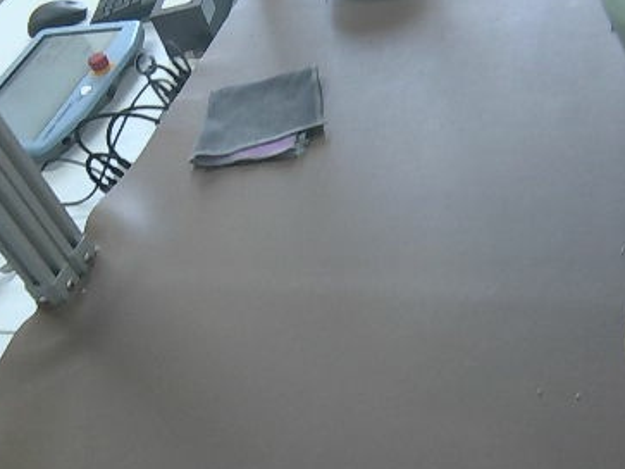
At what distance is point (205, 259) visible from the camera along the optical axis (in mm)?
703

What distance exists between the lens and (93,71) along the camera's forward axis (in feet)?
3.894

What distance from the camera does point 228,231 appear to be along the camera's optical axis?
0.721 metres

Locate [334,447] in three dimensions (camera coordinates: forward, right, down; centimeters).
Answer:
(52.4, 1.5, 14.1)

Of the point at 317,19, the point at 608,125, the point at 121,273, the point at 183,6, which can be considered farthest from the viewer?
the point at 183,6

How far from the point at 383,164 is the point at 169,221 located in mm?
207

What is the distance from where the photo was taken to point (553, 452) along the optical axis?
0.474m

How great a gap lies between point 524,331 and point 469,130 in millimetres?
237

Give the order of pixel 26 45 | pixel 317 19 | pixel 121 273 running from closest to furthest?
1. pixel 121 273
2. pixel 317 19
3. pixel 26 45

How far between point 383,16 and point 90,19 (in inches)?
25.96

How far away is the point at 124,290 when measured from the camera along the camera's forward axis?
0.705 metres

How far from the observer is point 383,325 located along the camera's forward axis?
58.7 cm

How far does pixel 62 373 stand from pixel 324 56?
44.3 centimetres

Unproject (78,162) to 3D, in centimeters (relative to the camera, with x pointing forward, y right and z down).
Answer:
(104.7, -30.2, -9.2)

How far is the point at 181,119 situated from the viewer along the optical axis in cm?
88.1

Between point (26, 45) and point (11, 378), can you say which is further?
point (26, 45)

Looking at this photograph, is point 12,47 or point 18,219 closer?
point 18,219

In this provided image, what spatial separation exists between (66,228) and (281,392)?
0.886ft

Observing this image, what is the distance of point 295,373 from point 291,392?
0.63 inches

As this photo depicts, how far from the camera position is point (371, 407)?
0.538 metres

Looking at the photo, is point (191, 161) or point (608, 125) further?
point (191, 161)

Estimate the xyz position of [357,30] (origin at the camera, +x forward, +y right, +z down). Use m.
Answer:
(0.904, 0.050, -0.227)

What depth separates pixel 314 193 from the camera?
28.41 inches
